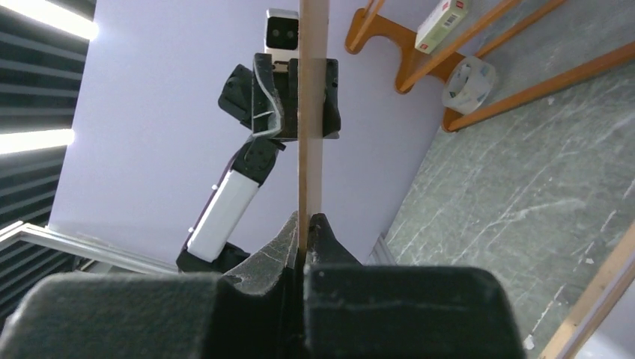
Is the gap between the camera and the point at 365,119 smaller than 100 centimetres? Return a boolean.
true
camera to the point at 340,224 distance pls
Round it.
92 centimetres
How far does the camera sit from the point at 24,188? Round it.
243 centimetres
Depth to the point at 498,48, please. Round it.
68 centimetres
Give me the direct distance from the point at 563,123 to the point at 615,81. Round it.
7 centimetres
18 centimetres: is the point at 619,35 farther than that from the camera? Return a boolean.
true
